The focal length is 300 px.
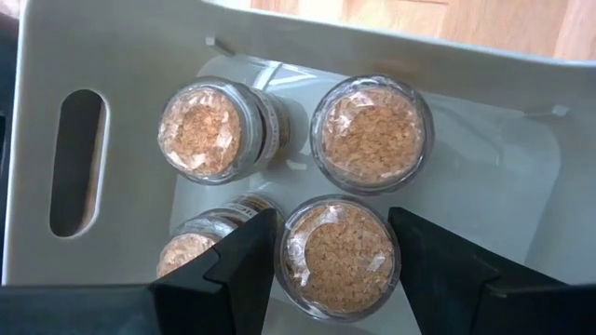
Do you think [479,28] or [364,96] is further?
[479,28]

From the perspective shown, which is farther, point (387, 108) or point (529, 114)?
point (529, 114)

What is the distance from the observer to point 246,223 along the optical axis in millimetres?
88

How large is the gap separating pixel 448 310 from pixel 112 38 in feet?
0.433

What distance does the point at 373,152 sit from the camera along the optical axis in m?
0.090

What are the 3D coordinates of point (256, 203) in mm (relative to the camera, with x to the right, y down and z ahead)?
(-20, 15, 140)

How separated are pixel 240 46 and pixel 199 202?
80mm

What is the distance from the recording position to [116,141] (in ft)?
0.386

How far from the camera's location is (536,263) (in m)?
0.128

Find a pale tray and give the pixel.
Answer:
(102, 56)

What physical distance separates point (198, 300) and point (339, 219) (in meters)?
0.047

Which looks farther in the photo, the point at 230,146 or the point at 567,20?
the point at 567,20

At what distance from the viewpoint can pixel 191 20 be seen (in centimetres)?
11.5

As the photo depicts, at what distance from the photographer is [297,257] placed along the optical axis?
84mm

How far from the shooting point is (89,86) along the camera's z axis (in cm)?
10.3

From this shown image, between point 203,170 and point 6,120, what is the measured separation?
11.1 cm

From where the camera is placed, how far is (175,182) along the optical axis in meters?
0.156

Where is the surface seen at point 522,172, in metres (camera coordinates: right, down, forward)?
(0.101, 0.001, 0.135)
